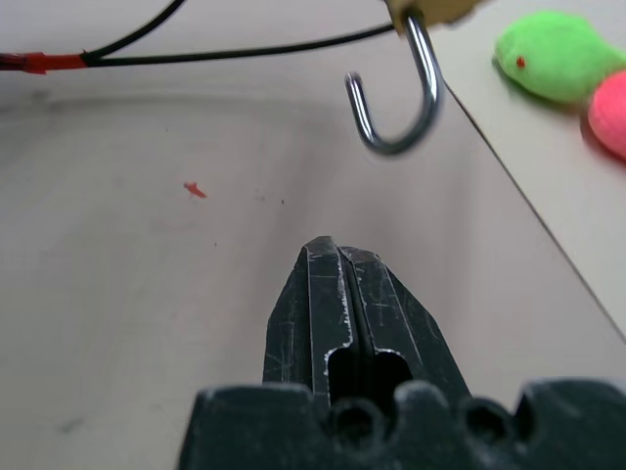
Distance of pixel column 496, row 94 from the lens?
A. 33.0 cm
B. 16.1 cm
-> A.
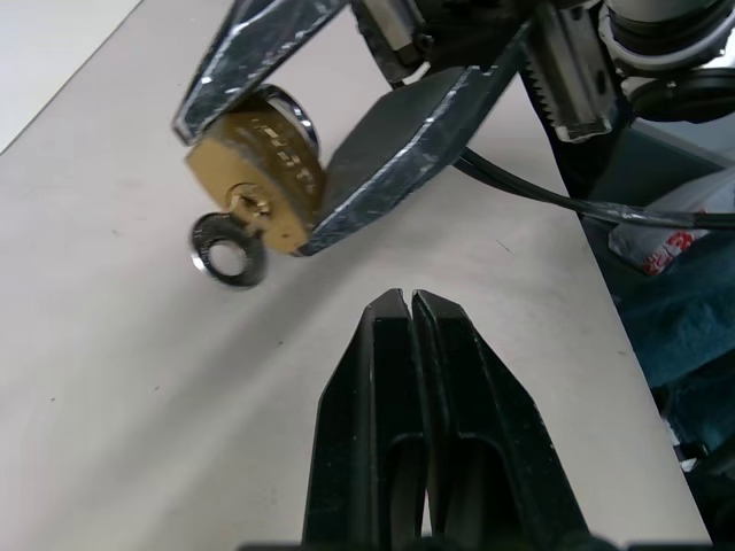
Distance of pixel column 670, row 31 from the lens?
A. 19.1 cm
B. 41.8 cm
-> A.
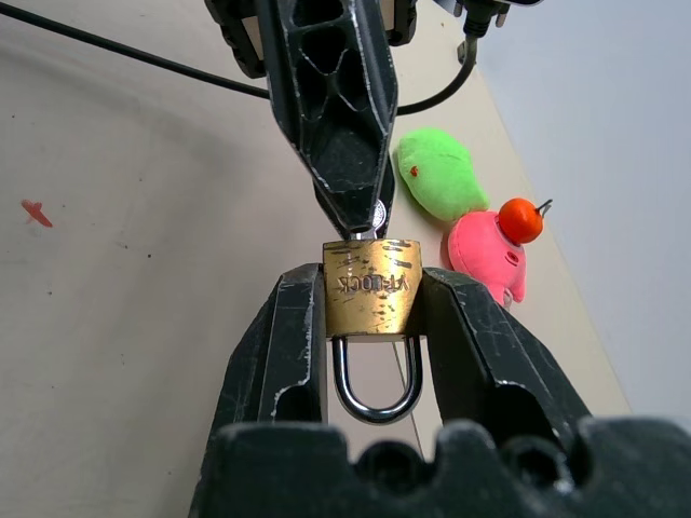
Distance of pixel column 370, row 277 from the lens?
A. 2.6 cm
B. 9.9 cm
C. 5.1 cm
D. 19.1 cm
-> B.
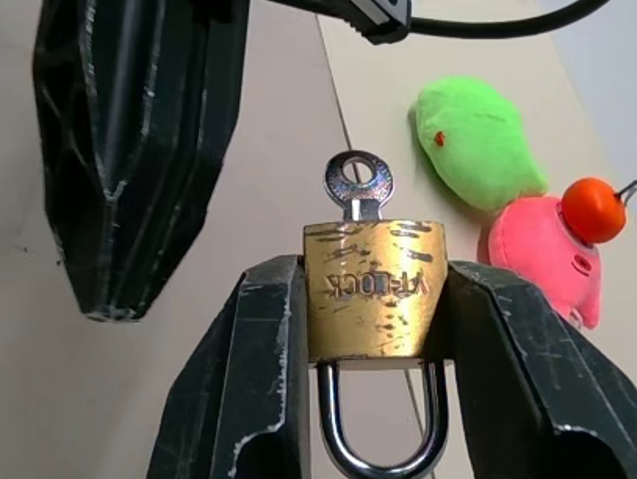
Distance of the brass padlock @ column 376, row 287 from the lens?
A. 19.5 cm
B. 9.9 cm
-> B.
